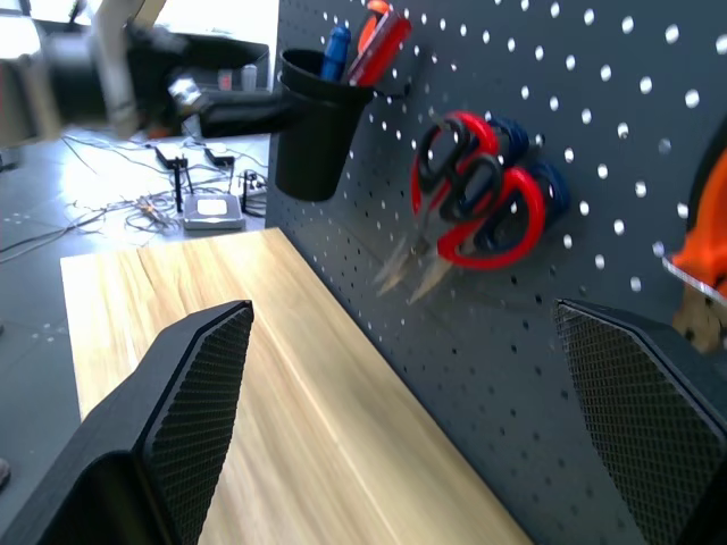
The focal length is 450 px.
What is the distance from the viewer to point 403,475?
38.5 centimetres

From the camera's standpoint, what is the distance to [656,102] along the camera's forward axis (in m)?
0.21

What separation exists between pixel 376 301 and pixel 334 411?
0.413 ft

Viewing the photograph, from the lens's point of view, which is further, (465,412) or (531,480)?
(465,412)

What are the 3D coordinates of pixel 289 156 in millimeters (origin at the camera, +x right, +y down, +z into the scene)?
(-60, -100, 385)

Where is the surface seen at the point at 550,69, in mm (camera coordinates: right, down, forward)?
(111, -117, 256)

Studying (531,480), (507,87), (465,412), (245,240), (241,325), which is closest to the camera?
(241,325)

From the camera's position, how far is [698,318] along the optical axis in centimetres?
21.4

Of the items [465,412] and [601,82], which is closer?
[601,82]

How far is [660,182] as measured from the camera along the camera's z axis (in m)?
0.22

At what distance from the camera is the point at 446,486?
1.252 feet

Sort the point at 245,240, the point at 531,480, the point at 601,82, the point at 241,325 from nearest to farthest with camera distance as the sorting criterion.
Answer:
the point at 241,325 → the point at 601,82 → the point at 531,480 → the point at 245,240

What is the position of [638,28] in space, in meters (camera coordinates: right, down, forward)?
(0.136, -0.118, 0.214)

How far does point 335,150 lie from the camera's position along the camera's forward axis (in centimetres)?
38.3

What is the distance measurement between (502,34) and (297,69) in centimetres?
14.8

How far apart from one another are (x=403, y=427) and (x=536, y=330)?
0.18 meters

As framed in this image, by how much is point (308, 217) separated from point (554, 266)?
38.0 centimetres

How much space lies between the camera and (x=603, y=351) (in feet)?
0.28

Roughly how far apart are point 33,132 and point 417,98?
0.26 meters

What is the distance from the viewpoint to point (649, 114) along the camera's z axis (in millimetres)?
217

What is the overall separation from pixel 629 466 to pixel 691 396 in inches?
0.80

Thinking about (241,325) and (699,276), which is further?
(699,276)

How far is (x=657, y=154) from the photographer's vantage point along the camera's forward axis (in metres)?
0.22
